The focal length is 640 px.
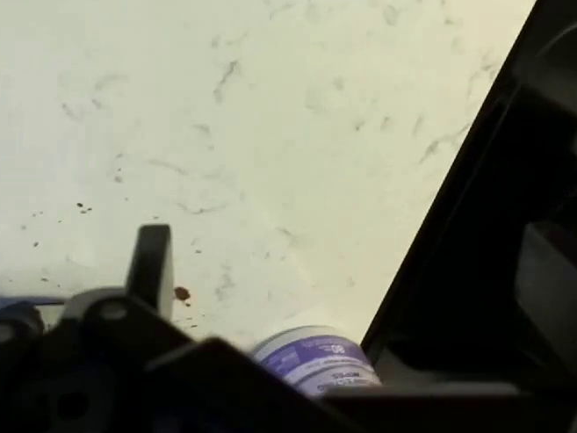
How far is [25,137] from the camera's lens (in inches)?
13.86

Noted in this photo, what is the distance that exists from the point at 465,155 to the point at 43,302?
31.3 centimetres

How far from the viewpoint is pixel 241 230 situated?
442mm

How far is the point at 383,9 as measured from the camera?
0.39 metres

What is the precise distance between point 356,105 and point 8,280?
0.821 feet

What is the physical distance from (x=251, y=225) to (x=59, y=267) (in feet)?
0.43

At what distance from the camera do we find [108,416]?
11.7 centimetres

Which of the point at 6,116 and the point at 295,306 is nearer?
the point at 6,116

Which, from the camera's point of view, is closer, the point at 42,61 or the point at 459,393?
the point at 459,393

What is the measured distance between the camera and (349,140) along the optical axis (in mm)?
431

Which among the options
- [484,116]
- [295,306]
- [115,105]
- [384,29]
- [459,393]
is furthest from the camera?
[295,306]

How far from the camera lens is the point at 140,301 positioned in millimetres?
123

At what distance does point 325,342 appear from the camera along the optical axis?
504mm

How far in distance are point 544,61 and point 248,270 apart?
25.0 centimetres

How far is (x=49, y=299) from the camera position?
422mm

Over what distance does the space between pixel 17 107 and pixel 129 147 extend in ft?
0.22

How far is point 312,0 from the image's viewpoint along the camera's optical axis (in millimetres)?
367

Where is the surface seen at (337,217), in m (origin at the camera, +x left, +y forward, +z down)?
(-0.034, 0.465, 0.000)

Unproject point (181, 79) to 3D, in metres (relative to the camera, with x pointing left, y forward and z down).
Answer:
(0.062, 0.365, -0.079)

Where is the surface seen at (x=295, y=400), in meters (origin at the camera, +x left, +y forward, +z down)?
(-0.001, 0.090, 0.025)

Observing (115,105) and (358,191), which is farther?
(358,191)

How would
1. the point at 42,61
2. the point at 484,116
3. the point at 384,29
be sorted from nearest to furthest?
the point at 42,61 → the point at 384,29 → the point at 484,116

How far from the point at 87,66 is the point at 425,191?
0.26m
